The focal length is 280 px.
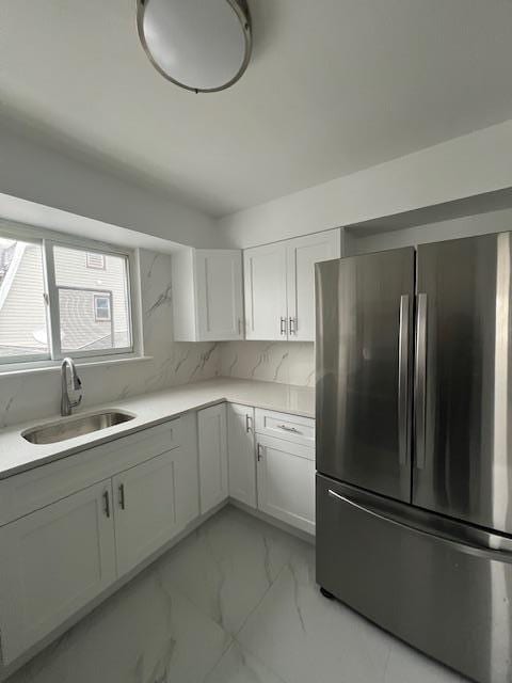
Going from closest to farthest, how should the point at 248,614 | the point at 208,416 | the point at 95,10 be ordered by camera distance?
the point at 95,10
the point at 248,614
the point at 208,416

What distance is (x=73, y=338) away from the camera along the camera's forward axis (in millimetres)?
1920

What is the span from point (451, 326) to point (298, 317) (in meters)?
1.11

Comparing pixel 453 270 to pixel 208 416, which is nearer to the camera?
pixel 453 270

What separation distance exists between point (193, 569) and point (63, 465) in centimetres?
100

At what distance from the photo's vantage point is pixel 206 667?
3.77 feet

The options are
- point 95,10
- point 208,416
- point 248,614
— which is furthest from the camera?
point 208,416

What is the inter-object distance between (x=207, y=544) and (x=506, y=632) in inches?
58.6

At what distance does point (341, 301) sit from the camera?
4.24 feet

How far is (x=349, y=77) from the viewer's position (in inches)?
42.6

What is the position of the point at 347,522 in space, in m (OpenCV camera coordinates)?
(0.44, 0.87, 1.34)

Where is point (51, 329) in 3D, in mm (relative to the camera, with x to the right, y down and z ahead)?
(-1329, -80, 1803)

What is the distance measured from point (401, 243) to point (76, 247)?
2.30m

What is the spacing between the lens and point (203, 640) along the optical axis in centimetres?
125

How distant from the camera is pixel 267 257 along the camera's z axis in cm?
219

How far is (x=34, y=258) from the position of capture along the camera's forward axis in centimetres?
176

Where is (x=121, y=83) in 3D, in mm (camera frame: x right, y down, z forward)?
(-528, -1009, 1085)

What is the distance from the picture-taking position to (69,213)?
61.0 inches

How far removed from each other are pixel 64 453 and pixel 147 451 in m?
0.45

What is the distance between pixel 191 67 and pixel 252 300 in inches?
59.2

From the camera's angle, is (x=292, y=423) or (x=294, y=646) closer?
(x=294, y=646)

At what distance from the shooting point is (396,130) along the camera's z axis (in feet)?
4.55

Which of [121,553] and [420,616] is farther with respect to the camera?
[121,553]
